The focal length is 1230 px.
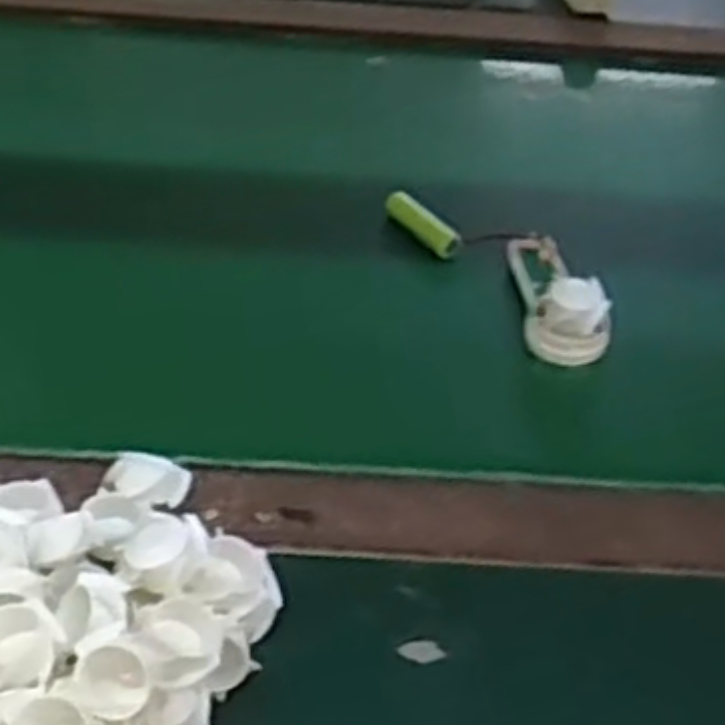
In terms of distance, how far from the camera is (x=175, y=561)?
434 millimetres

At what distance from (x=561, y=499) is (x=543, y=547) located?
0.083ft

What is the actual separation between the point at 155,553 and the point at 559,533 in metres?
0.19

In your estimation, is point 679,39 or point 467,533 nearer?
point 467,533

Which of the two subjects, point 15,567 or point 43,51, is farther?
point 43,51

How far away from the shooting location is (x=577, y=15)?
2.853 ft

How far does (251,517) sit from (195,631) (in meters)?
0.09

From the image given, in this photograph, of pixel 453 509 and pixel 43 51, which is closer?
pixel 453 509

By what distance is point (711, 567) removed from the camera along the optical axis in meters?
0.51

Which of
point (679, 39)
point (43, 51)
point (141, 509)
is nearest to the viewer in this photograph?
point (141, 509)

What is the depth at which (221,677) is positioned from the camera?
438 millimetres

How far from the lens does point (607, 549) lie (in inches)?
20.58

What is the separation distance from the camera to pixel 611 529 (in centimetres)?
53.0

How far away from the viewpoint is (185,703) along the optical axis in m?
0.41

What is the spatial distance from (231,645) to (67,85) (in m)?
0.61

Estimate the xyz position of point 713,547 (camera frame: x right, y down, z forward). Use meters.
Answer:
(0.149, 0.079, 0.512)

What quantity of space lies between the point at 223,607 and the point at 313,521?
7.5cm

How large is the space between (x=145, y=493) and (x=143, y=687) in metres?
0.12

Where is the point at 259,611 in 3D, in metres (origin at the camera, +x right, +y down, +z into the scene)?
(-0.039, 0.094, 0.456)

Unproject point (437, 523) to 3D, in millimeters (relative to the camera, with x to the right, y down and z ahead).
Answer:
(34, 72, 543)

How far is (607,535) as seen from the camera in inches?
20.79

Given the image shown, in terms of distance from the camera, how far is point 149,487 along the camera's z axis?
1.631ft

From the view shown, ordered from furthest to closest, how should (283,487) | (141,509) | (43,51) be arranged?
1. (43,51)
2. (283,487)
3. (141,509)
